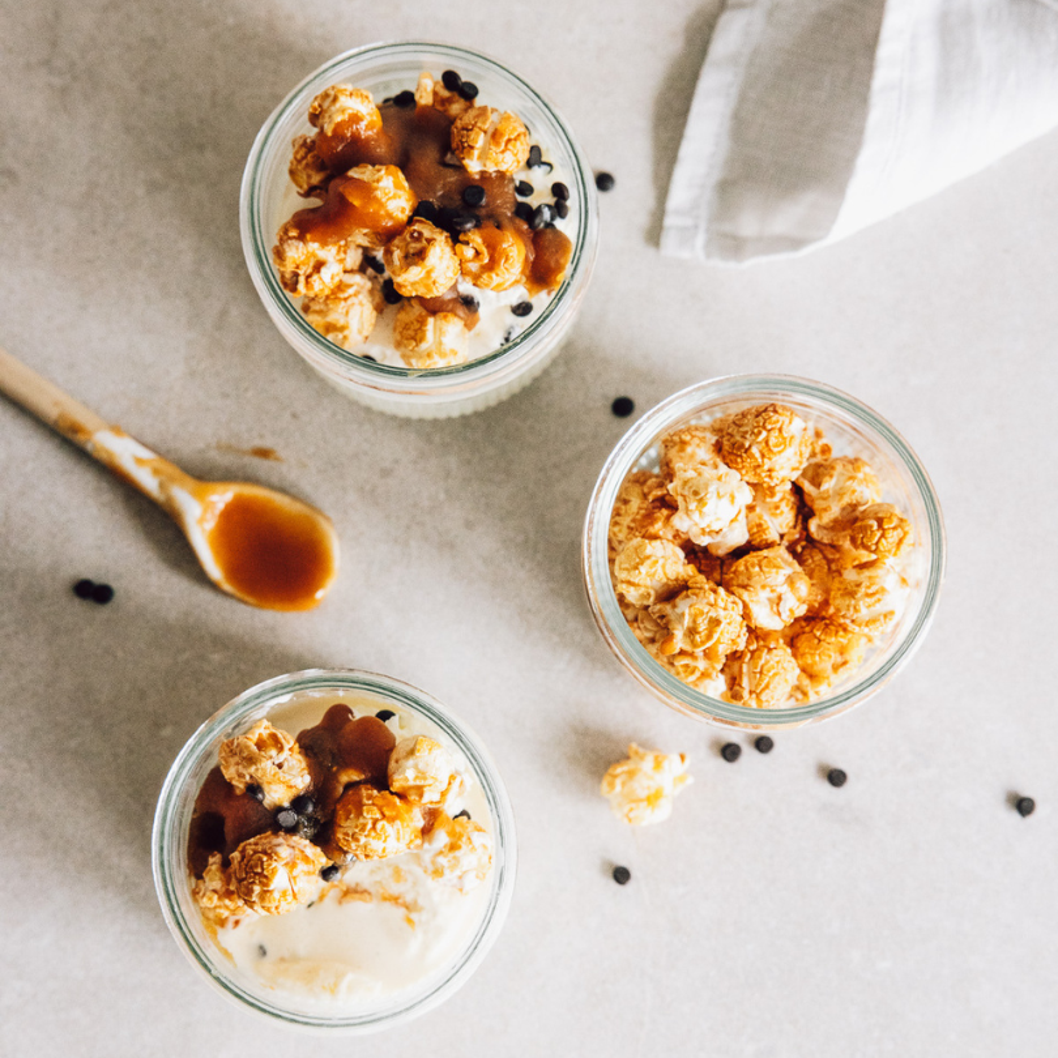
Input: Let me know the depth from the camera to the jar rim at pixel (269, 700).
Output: 30.0 centimeters.
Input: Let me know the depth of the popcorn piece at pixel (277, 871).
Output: 26.6 centimeters.
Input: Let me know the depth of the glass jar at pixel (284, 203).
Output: 30.5 centimeters.
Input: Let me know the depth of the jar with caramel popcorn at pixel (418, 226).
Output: 27.3 centimeters.
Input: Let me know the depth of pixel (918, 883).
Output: 34.2 centimeters.
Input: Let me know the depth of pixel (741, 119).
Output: 33.4 centimeters.
